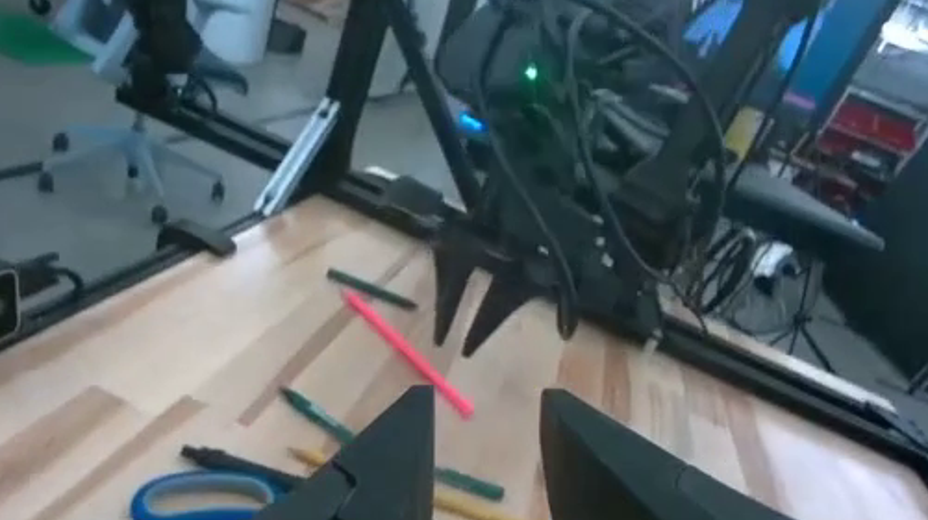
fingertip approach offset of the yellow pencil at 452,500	20.9 centimetres
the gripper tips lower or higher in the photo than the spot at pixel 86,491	higher
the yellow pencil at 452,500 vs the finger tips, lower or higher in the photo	lower
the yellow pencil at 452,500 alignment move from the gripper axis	0.2 centimetres to the right, then 18.6 centimetres down
